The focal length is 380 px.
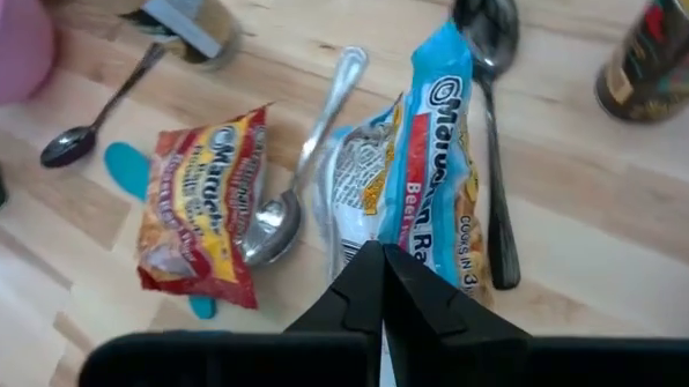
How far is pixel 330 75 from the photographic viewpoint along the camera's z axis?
0.293 metres

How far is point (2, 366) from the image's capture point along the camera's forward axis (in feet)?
1.175

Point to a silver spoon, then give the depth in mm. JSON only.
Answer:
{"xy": [296, 183], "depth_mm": 288}

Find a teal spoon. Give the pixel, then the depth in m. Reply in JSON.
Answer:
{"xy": [130, 169], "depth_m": 0.333}

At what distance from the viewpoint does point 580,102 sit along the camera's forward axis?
23.2 cm

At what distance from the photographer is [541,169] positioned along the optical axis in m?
0.233

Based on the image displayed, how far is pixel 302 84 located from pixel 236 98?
0.202 feet

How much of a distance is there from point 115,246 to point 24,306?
4.78 inches

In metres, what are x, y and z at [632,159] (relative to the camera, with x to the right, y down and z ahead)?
(0.170, -0.020, 0.217)

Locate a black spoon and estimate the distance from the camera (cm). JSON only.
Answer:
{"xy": [490, 135], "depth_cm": 24.6}

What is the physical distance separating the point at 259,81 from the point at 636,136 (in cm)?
26.9

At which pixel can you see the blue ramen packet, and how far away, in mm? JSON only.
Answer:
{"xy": [423, 183], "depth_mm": 112}

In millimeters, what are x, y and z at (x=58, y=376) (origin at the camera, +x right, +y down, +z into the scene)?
(-256, 163, 335)

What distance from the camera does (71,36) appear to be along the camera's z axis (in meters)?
0.403

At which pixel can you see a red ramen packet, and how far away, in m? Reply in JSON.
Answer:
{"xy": [204, 205], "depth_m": 0.254}

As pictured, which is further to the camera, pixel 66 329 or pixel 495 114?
pixel 66 329

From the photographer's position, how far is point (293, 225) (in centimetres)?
27.3

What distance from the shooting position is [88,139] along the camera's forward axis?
0.357 metres

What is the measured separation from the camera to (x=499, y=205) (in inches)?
9.29

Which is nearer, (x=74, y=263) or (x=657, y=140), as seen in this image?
(x=657, y=140)

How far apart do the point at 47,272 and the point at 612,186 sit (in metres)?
0.472

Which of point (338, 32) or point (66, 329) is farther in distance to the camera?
point (66, 329)
